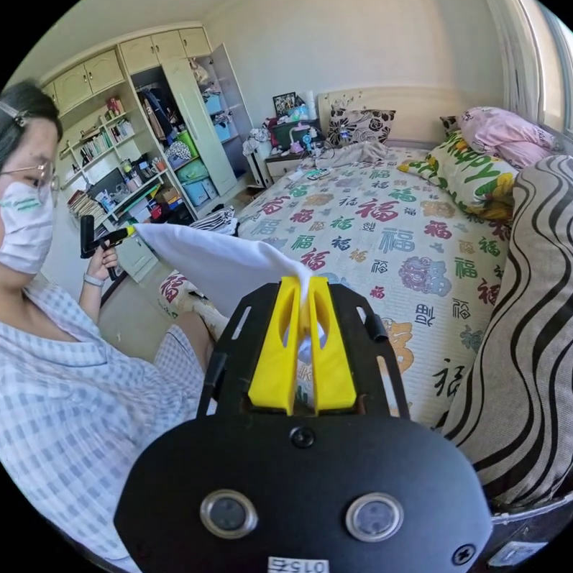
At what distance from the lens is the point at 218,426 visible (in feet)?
0.157

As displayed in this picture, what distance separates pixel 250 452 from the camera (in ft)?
0.138

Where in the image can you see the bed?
[392,255]

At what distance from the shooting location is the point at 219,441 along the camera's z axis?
45 mm

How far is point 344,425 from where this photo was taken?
46 mm

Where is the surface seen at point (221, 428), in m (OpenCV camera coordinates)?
(-0.019, 0.040, 0.048)

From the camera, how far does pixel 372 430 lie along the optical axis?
0.143 ft

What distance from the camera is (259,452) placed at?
4.2cm

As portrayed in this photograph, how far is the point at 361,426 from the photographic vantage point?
45 millimetres

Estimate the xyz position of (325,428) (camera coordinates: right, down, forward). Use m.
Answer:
(0.010, 0.038, 0.046)

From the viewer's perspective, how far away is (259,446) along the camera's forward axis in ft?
0.143
